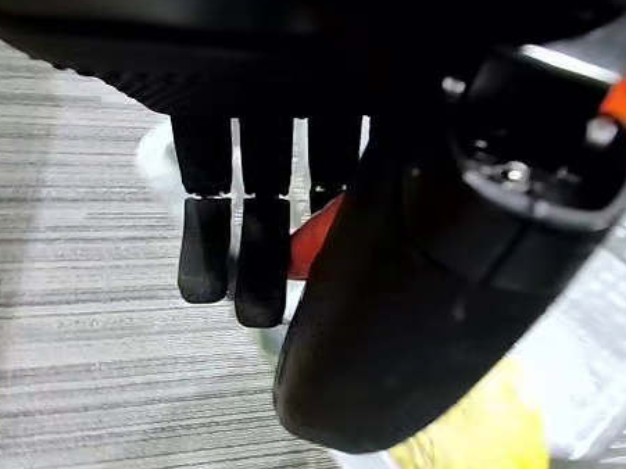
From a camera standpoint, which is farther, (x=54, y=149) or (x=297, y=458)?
(x=54, y=149)

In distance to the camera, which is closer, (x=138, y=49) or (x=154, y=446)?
(x=138, y=49)

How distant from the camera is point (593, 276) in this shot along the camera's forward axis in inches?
14.65

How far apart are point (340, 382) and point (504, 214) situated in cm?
4.4

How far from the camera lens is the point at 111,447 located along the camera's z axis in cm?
55.9

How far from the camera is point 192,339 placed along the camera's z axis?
63.8 centimetres

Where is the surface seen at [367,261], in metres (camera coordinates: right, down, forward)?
(0.008, 0.004, 0.066)

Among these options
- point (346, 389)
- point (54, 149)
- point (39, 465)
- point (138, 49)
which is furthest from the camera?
point (54, 149)

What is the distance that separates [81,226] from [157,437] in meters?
0.356

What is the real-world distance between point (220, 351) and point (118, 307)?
17.0 cm

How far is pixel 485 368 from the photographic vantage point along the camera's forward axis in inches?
2.82

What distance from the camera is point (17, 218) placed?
678 millimetres

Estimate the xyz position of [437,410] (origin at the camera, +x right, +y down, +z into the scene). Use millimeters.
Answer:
(23, 32, 79)

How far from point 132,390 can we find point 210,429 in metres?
0.122

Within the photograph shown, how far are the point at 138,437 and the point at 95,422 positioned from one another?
0.061 meters

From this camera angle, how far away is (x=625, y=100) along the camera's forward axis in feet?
0.264

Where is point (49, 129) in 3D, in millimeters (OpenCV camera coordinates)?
(-488, -194, 765)

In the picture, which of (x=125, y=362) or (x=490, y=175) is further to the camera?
(x=125, y=362)

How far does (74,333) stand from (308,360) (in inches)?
25.39

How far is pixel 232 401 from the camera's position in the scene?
0.610 metres

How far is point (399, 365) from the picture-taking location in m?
0.072

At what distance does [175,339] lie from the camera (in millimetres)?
634

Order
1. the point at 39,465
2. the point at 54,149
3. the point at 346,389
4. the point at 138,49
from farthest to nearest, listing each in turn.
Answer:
the point at 54,149
the point at 39,465
the point at 346,389
the point at 138,49
